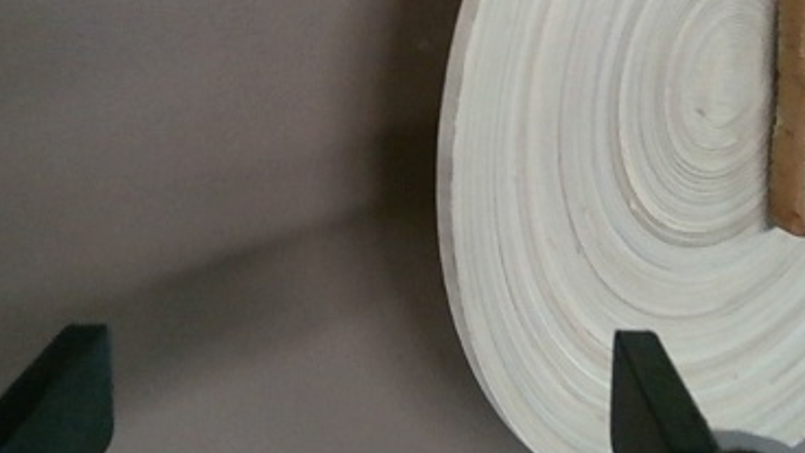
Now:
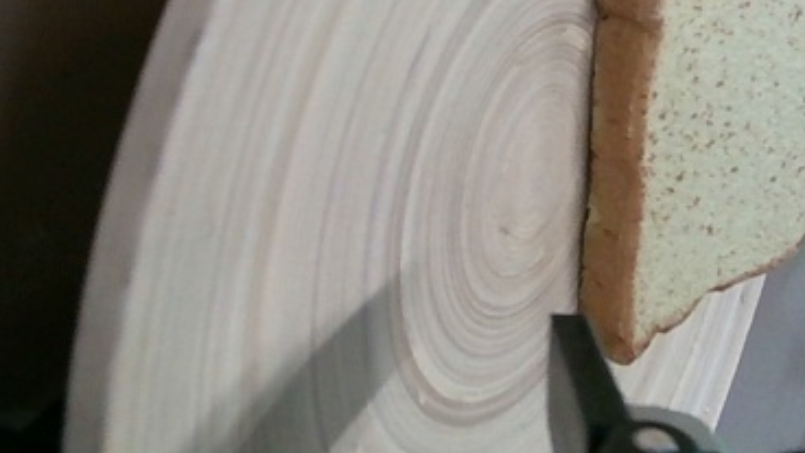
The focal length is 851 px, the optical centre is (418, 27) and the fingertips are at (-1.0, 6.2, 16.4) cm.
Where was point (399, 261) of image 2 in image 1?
[618, 105]
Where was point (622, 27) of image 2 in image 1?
out of view
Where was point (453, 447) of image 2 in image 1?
[657, 253]
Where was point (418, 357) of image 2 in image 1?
[631, 175]
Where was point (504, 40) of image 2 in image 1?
out of view
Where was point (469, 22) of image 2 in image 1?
out of view
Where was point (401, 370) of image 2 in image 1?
[617, 177]
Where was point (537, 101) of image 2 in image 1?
[727, 24]
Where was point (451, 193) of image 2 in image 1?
[657, 72]
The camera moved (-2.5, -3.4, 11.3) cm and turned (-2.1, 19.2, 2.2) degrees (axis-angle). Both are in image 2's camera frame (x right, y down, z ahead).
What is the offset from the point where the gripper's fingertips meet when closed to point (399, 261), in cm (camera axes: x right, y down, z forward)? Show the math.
In image 1: (618, 105)
Lens distortion: small
Without the rotation = (618, 105) rotated by (2.1, -19.2, -2.2) degrees = (331, 70)
Shift in y = 70 − 261 = -191 px
Pixels from centre = 70 − 27 = 43 px
Depth = (focal length × move down − pixels from centre × move ahead) ÷ shift = (851 × (-3.4) − 43 × 11.3) ÷ (-191) = (-2893.4 − 485.9) ÷ (-191) = -3379.3 ÷ (-191) = 17.7 cm
Right of the camera = (x − centre x) × depth ÷ focal length = (399 − 418) × 17.7 ÷ 851 = -0.4 cm
Down from the camera = (y − centre y) × depth ÷ focal length = (261 − 27) × 17.7 ÷ 851 = 4.9 cm
From the fingertips = (right, down, depth) − fingertips = (-0.4, 4.9, 17.7) − (-1.0, 6.2, 16.4) = (0.6, -1.3, 1.3) cm
Between the fingers? maybe
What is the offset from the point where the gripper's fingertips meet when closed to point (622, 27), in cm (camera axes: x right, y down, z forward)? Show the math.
In image 1: out of view, so can't triangulate
Estimated depth ≈ 22.5 cm
Right of the camera = (x − centre x) × depth ÷ focal length = (622 − 418) × 22.5 ÷ 851 = 5.4 cm
Down from the camera = (y − centre y) × depth ÷ focal length = (27 − 27) × 22.5 ÷ 851 = 0.0 cm
From the fingertips = (right, down, depth) − fingertips = (5.4, 0.0, 22.5) − (-1.0, 6.2, 16.4) = (6.4, -6.2, 6.1) cm
Between the fingers? no
